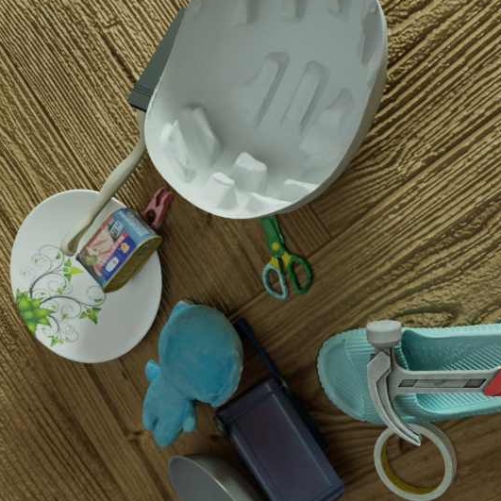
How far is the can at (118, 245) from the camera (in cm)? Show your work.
Opposite edges: (90, 276), (145, 221)
Real size parallel to the image plane: about 9.7 cm
Size in the image = sqrt((145 - 90)^2 + (276 - 221)^2) = 78 px
Focal length: about 870 px
Distance = focal length * real size / size in the image = 870 * 9.7 / 78 = 108.2 cm
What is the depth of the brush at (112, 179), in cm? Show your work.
Opposite edges: (145, 111), (62, 252)
Real size parallel to the image plane: about 20.3 cm
Size in the image = sqrt((145 - 62)^2 + (252 - 111)^2) = 164 px
Distance = focal length * real size / size in the image = 870 * 20.3 / 164 = 107.7 cm
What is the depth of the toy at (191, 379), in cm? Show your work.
Opposite edges: (219, 311), (161, 447)
Real size parallel to the image plane: about 18.1 cm
Size in the image = sqrt((219 - 161)^2 + (447 - 311)^2) = 148 px
Distance = focal length * real size / size in the image = 870 * 18.1 / 148 = 106.4 cm
